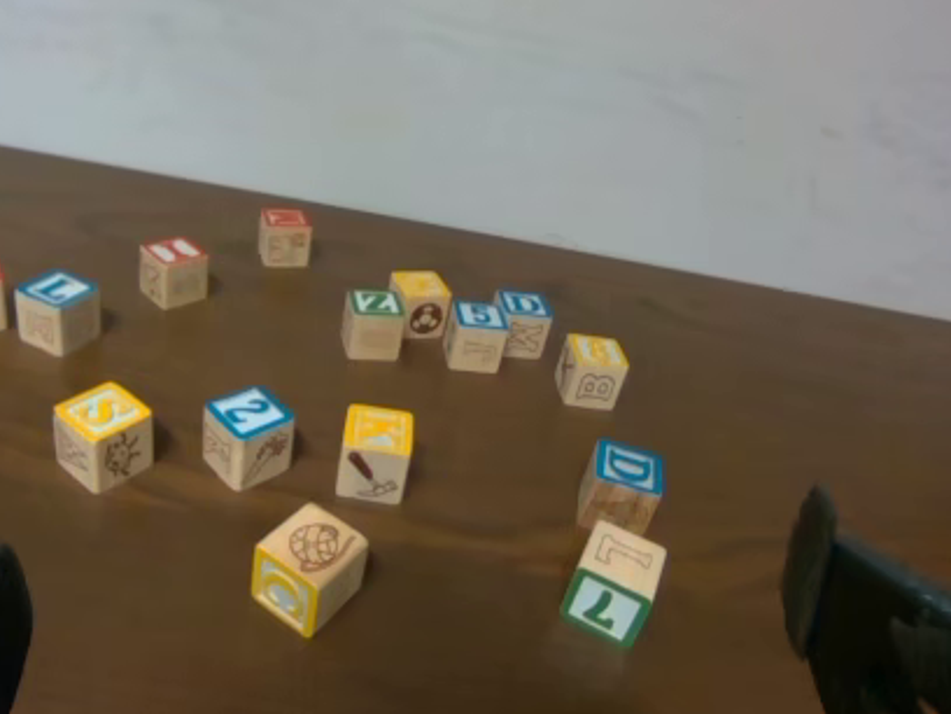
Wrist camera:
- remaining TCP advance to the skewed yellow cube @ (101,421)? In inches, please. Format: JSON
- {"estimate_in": 7.8}
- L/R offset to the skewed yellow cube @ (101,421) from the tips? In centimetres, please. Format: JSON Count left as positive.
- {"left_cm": 12.6}
